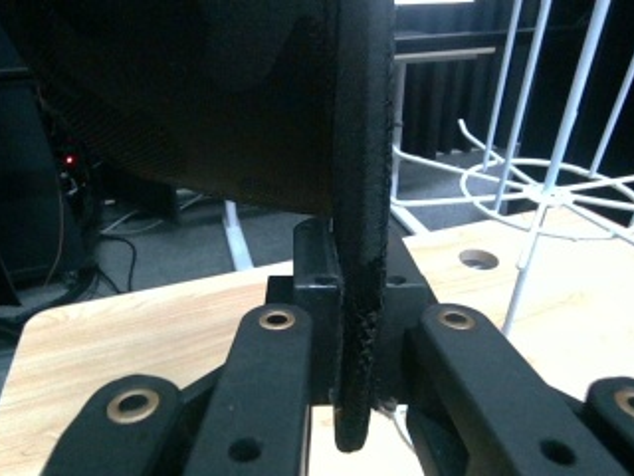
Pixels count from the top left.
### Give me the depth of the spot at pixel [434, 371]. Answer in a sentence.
The z-distance from the camera to the spot at pixel [434, 371] is 2.8 inches.

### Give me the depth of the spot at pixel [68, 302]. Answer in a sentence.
The z-distance from the camera to the spot at pixel [68, 302] is 54.5 inches.

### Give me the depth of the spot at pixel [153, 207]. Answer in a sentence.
The z-distance from the camera to the spot at pixel [153, 207] is 66.4 inches.

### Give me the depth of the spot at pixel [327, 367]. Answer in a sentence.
The z-distance from the camera to the spot at pixel [327, 367] is 3.3 inches.

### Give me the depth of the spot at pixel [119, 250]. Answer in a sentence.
The z-distance from the camera to the spot at pixel [119, 250] is 66.7 inches.

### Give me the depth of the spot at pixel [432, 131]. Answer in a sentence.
The z-distance from the camera to the spot at pixel [432, 131] is 91.7 inches.

